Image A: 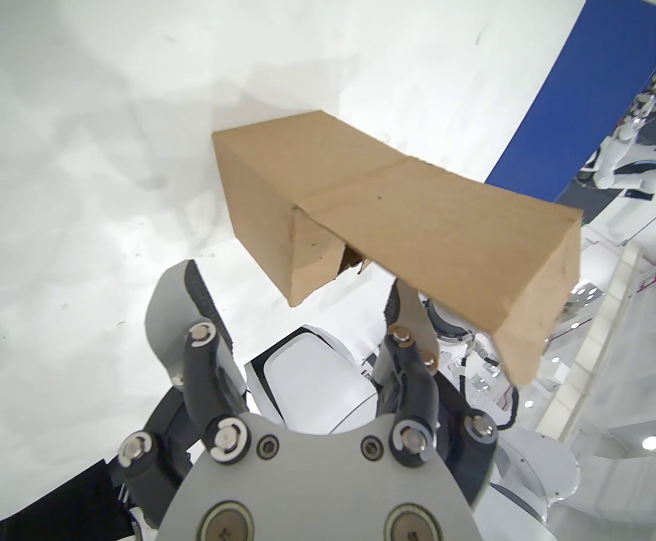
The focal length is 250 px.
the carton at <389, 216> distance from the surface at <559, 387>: 921.9 cm
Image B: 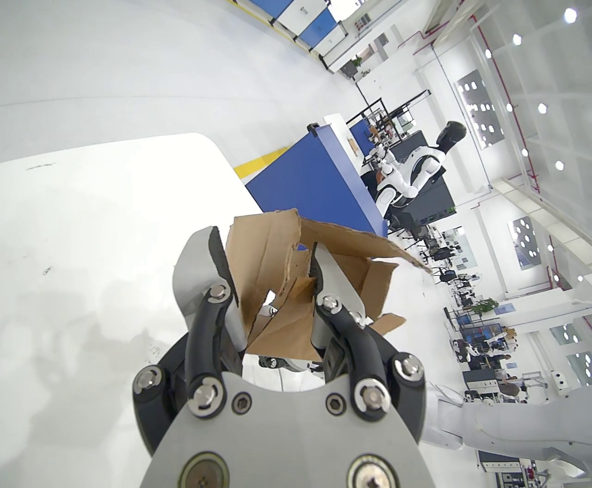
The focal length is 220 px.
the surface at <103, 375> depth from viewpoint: 25.1 cm
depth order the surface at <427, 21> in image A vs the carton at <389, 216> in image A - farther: the surface at <427, 21> in image A
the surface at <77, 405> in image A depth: 20.0 cm
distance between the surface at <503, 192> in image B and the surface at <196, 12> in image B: 809.9 cm
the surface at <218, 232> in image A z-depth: 18.2 cm
